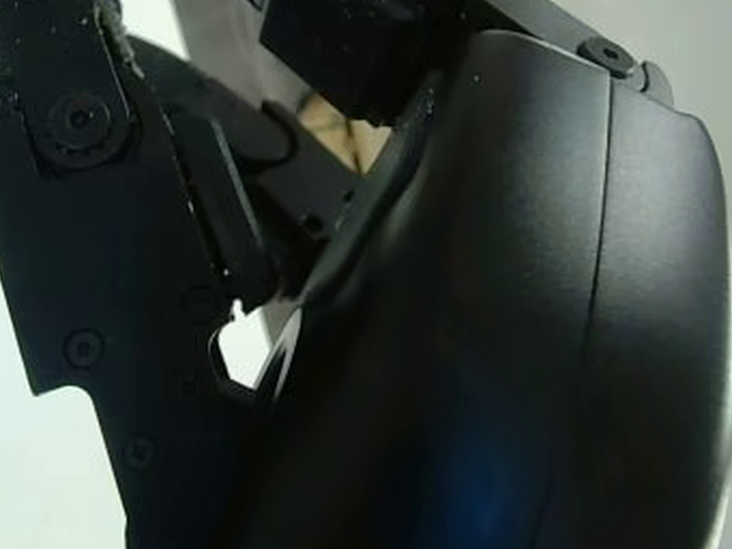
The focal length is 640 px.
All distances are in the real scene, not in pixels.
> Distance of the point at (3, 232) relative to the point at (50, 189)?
7 mm
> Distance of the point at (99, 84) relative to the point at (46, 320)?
28 mm
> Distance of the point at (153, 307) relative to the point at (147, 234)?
8 mm
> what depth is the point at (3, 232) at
68 mm
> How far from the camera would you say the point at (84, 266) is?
69 mm
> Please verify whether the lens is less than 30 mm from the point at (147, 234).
no
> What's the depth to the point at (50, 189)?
69 mm
